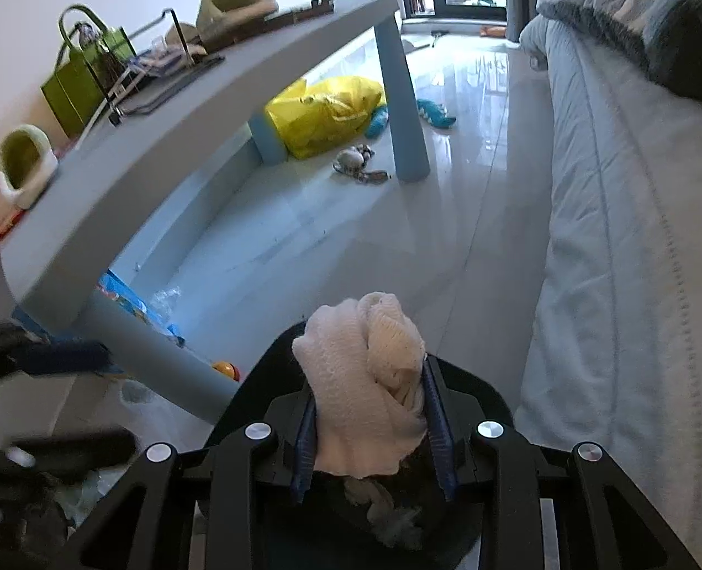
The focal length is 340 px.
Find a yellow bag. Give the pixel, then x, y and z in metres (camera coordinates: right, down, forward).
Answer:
(325, 111), at (-0.078, -0.489, 0.869)

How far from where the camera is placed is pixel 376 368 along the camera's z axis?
9.3 cm

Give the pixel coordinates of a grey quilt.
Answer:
(650, 216)

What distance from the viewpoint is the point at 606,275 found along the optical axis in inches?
6.13

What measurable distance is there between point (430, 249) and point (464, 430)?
1.993 feet

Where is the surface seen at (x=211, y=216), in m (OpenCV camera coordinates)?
(-0.399, -0.193, 0.894)

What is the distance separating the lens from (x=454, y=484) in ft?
0.203

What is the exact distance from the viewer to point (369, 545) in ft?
1.149

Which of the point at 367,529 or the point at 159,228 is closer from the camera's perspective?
the point at 367,529

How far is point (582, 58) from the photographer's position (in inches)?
11.44

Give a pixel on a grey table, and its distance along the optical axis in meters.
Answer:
(165, 127), 0.231 meters

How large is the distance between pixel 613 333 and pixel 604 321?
0.013 m

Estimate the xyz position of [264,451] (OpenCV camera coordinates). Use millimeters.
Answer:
(-22, 40, 74)

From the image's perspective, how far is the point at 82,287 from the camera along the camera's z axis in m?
0.193

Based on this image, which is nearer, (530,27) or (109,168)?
(109,168)

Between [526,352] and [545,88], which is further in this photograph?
[545,88]

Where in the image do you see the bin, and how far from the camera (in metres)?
(275,370), 0.295 metres

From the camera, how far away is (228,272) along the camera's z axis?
2.521ft

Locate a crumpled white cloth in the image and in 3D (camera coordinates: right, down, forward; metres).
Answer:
(364, 381), at (0.004, 0.027, 0.093)

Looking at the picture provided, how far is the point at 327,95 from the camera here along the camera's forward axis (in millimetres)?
877

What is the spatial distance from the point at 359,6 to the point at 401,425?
52.5 cm

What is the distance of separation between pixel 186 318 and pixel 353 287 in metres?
0.398
